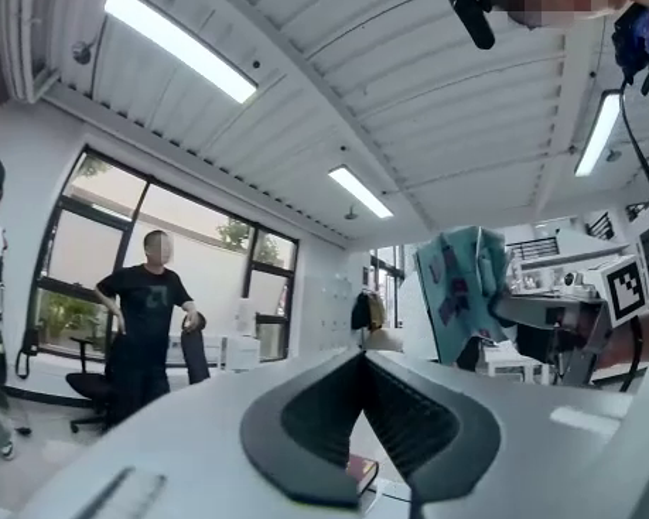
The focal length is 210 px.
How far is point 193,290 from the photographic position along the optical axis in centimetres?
270.6

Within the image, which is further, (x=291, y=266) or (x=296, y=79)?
(x=291, y=266)

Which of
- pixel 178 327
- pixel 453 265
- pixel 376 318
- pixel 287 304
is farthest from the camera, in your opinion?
pixel 376 318

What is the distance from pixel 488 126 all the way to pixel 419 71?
96.5cm

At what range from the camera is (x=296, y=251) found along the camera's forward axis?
419.3 centimetres

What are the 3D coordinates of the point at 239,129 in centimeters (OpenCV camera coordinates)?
(-93.0, -133.6, 197.4)

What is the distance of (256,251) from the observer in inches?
138.67

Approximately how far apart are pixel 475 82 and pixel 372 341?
4.84m

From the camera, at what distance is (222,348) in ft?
8.09

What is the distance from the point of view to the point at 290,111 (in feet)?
5.65

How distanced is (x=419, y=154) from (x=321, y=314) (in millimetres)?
2733

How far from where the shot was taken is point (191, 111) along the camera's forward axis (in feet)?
5.62

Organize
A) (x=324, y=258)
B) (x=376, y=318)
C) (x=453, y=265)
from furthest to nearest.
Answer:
(x=376, y=318) > (x=324, y=258) > (x=453, y=265)

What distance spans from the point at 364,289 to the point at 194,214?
4.15 meters

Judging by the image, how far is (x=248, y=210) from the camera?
3186 mm

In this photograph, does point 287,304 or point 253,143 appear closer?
point 253,143

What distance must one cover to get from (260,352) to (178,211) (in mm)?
2482

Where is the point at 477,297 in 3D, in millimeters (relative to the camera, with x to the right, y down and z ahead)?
(170, 47, 202)

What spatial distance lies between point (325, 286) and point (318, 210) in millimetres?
1324

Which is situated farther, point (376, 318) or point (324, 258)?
point (376, 318)

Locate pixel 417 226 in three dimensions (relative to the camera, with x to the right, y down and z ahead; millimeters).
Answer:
(1773, -616, 3766)

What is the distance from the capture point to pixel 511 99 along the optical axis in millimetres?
1112

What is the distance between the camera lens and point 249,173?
2.73 meters
